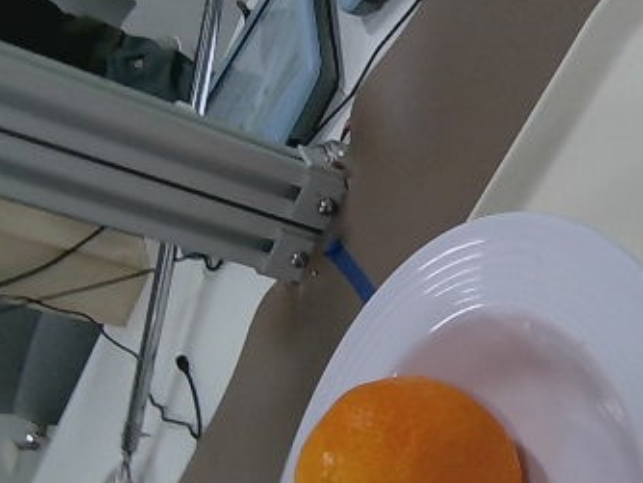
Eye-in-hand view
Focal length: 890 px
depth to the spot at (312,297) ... 440 millimetres.
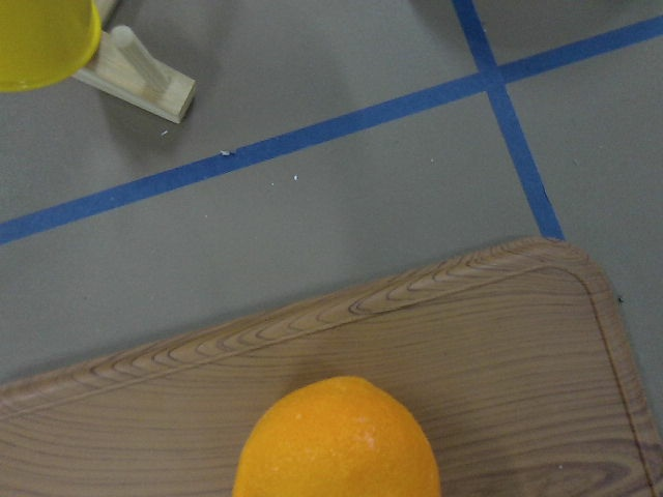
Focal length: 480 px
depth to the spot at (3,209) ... 229 millimetres.
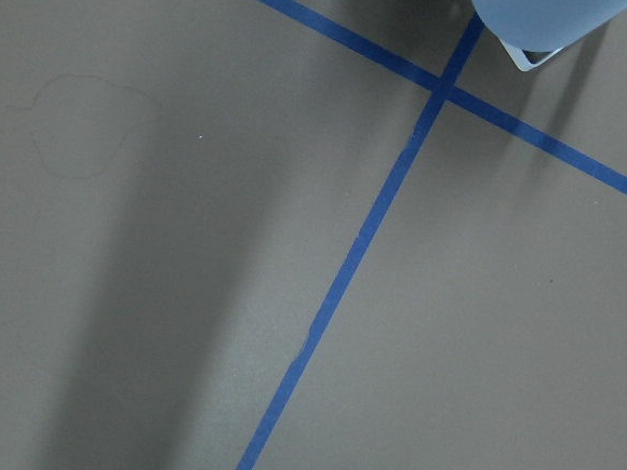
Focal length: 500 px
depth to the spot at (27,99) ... 323 millimetres.
